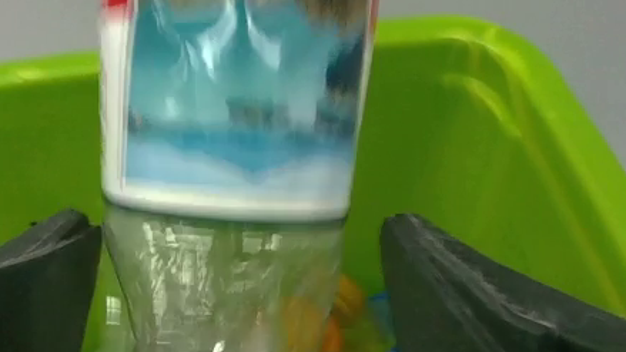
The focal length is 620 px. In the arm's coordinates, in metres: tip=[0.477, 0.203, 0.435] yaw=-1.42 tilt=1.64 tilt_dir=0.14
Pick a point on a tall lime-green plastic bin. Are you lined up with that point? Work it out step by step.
Tall lime-green plastic bin: at (486, 156)
Where the gripper would land if lowered straight down: (236, 223)
Error right in the image ≈ 0.104 m
Error up in the image ≈ 0.105 m
Image right, in the arm's axes = (cos(yaw), sin(yaw)) = (cos(-1.42), sin(-1.42)) = (0.150, -0.989)
Image up, in the arm's axes = (-sin(yaw), cos(yaw)) = (0.989, 0.150)
Move = error right · image right + error up · image up = 0.104 · (0.150, -0.989) + 0.105 · (0.989, 0.150) = (0.119, -0.087) m
Target = tip + move = (0.477, 0.203) + (0.119, -0.087) = (0.596, 0.116) m
Distance to move = √(0.119² + (-0.087)²) = 0.147 m
Lined up (within 0.02 m)? 0.147 ≥ 0.02, so no
